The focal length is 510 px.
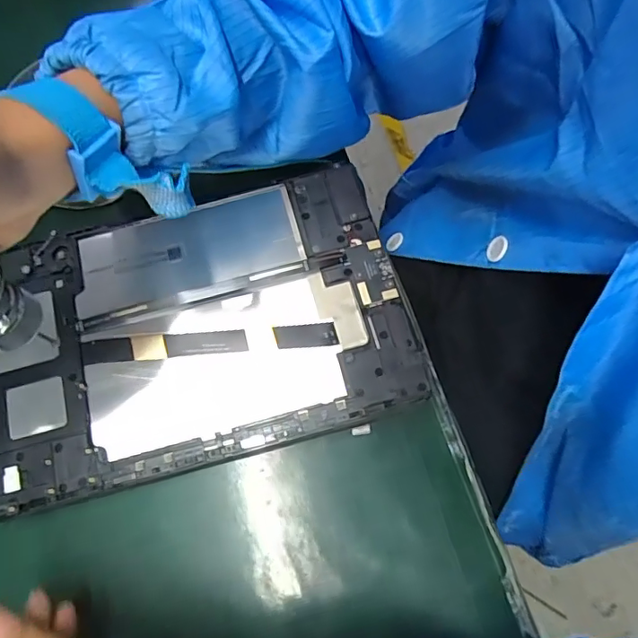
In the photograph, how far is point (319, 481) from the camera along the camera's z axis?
0.30 meters

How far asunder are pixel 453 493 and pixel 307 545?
0.09 meters

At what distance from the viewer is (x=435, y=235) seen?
45.3 cm

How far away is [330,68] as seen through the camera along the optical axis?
24.6cm

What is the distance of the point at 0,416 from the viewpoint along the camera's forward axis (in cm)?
28.0

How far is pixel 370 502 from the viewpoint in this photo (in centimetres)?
29.5

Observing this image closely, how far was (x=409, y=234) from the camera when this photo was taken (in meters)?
0.48

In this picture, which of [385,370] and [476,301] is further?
[476,301]

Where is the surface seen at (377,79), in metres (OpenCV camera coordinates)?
(0.038, -0.158, 0.328)

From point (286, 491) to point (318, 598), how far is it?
0.184 feet

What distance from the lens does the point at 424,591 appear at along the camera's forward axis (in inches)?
11.24

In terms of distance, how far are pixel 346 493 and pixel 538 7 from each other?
0.928 ft

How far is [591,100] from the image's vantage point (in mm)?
255

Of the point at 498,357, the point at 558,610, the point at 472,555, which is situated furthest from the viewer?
the point at 558,610

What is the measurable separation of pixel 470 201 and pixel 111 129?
31.8 centimetres

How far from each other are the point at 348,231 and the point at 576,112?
0.14m

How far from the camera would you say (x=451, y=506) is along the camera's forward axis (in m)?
0.29

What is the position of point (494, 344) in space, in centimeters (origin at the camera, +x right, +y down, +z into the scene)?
(13.5, 1.8, 40.5)

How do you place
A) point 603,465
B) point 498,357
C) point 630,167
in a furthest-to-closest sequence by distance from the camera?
1. point 498,357
2. point 603,465
3. point 630,167

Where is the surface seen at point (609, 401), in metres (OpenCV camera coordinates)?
(0.171, 0.048, 0.316)

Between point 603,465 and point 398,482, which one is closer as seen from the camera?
point 398,482

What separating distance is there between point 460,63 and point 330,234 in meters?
0.12
